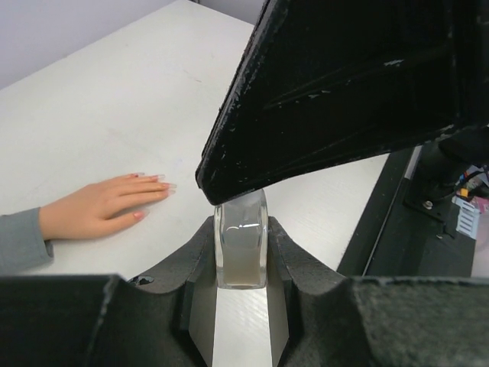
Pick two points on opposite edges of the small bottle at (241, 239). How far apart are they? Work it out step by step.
Actual size: about 2.0 cm
Edges: (215, 239), (267, 239)
Apparent size = 267 - 215 = 52 px
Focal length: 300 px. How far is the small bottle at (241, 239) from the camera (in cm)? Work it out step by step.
Depth = focal length * actual size / apparent size = 300 * 2.0 / 52 = 11.5 cm
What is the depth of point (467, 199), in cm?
50.5
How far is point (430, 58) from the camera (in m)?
0.08
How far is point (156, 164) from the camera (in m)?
0.50
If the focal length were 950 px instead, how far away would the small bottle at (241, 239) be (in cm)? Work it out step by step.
Depth = focal length * actual size / apparent size = 950 * 2.0 / 52 = 36.5 cm
